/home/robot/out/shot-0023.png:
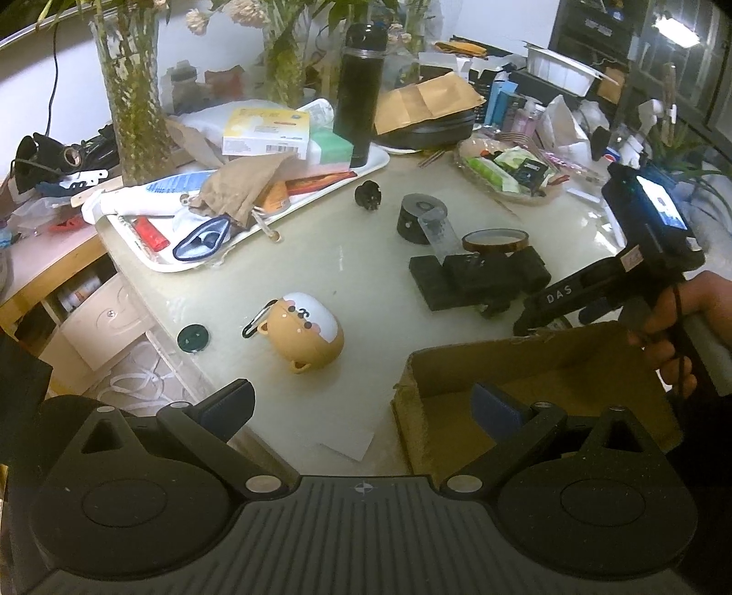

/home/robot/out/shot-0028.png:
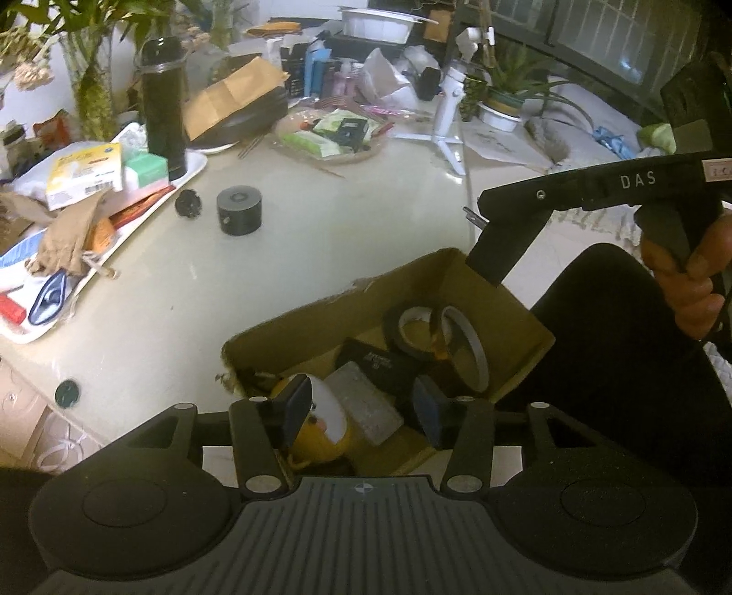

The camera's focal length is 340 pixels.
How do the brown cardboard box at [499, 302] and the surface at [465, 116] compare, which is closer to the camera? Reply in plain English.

The brown cardboard box at [499, 302] is in front.

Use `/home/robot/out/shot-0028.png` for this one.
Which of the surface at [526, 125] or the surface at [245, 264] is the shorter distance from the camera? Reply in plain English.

The surface at [245, 264] is closer.

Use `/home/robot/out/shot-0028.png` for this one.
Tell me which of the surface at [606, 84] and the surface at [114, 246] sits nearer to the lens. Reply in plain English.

The surface at [114, 246] is nearer the lens.

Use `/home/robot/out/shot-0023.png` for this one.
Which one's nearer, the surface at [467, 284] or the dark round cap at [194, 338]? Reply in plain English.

The dark round cap at [194, 338], I think.

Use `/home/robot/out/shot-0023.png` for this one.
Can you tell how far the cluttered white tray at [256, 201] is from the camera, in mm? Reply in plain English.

Roughly 342 mm.

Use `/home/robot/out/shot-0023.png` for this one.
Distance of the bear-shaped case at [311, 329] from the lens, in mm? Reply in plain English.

Close to 259 mm.

